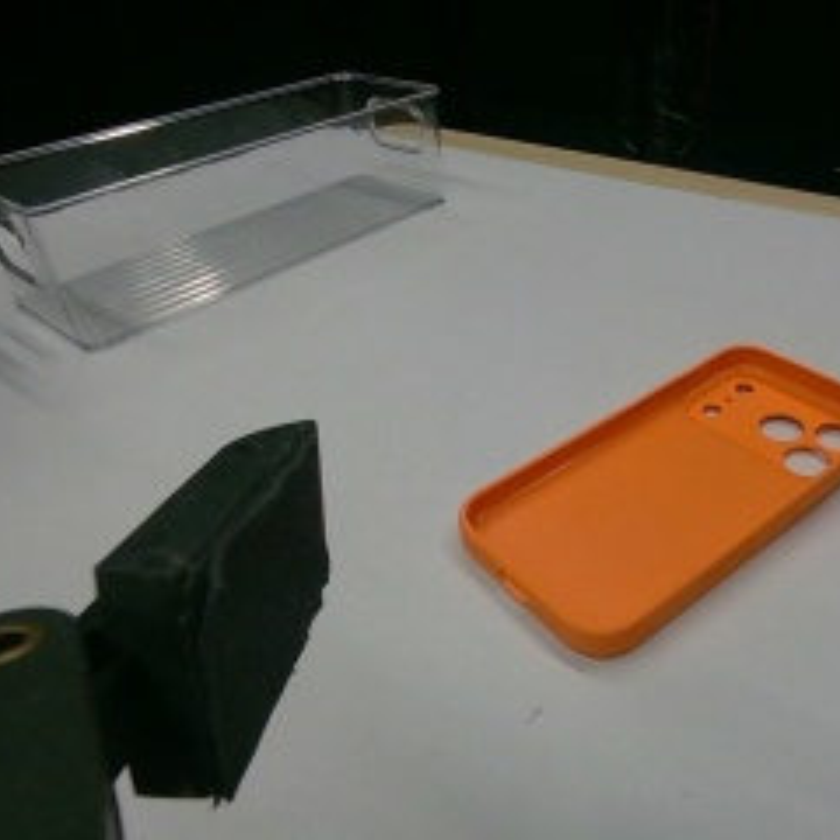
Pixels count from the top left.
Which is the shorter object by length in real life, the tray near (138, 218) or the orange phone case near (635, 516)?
orange phone case
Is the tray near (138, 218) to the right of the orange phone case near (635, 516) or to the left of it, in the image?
left
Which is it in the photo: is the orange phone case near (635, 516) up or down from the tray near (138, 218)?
down
